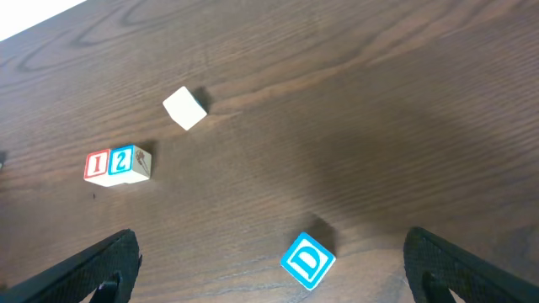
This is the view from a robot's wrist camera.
Q: in the gripper's frame, how should the end effector translate to align with the block located at (x=307, y=260) in millimetres?
Right: 29 mm, down: 85 mm.
remaining fingertip advance to the block located at (x=307, y=260) in millimetres?
Approximately 76 mm.
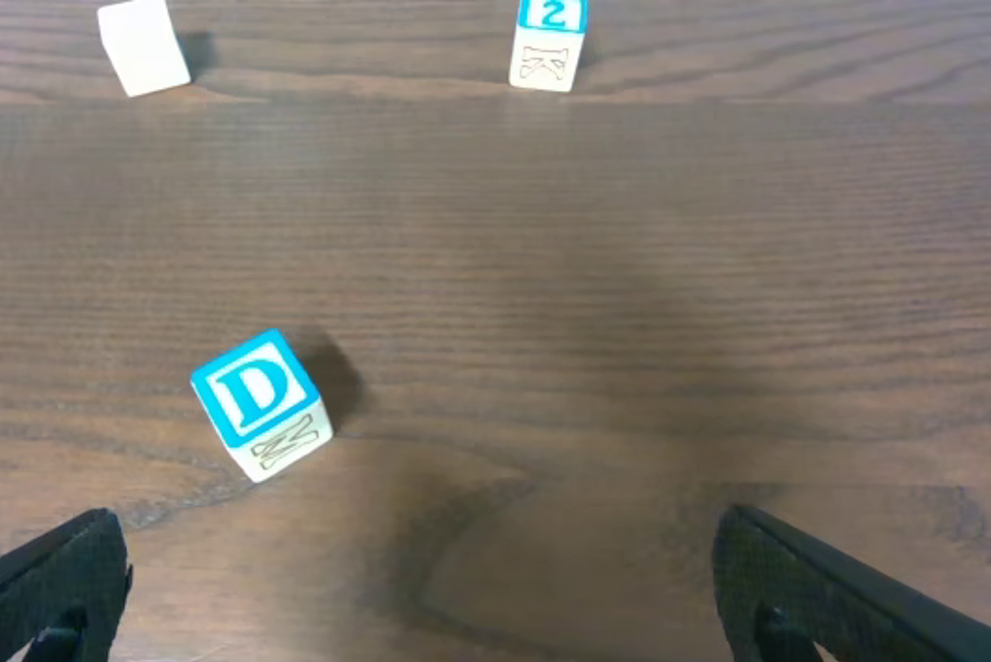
remaining fingertip advance to the block located at (x=256, y=390) in millimetres?
Approximately 82 mm.
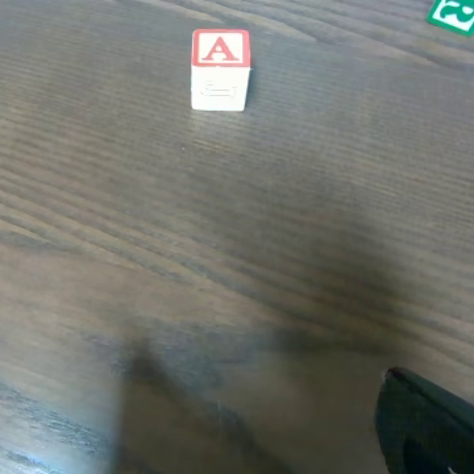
remaining fingertip advance to the block located at (x=219, y=45) in millimetres?
Approximately 173 mm.
